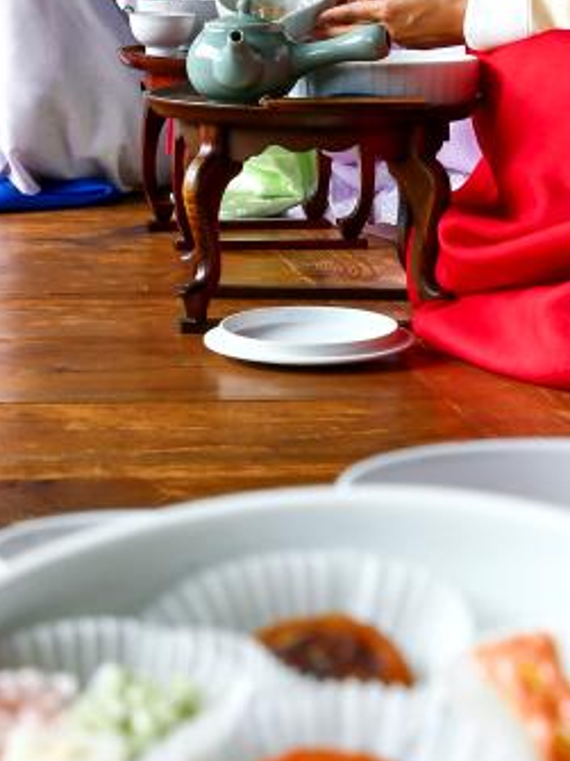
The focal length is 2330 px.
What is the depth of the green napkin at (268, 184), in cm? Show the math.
Opposite edges: (224, 190), (316, 190)
Actual size ≈ 17.2 cm
Size in pixels = 316 − 224 = 92 px
Distance from the camera = focal length × actual size ÷ size in pixels = 2330 × 17.2 ÷ 92 = 435.6 cm
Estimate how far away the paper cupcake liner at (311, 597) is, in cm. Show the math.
Opposite edges: (148, 609), (473, 621)
Actual size ≈ 9.6 cm
Size in pixels = √((473 − 148)² + (621 − 609)²) = 325 px
Distance from the camera = focal length × actual size ÷ size in pixels = 2330 × 9.6 ÷ 325 = 68.8 cm
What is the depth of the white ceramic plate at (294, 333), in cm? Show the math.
Opposite edges: (202, 338), (411, 337)
Actual size ≈ 26.6 cm
Size in pixels = √((411 − 202)² + (338 − 337)²) = 209 px
Distance from the camera = focal length × actual size ÷ size in pixels = 2330 × 26.6 ÷ 209 = 296.5 cm
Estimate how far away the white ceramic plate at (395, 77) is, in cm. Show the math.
Opposite edges: (297, 83), (478, 76)
Actual size ≈ 24.0 cm
Size in pixels = √((478 − 297)² + (83 − 76)²) = 181 px
Distance from the camera = focal length × actual size ÷ size in pixels = 2330 × 24.0 ÷ 181 = 309.0 cm
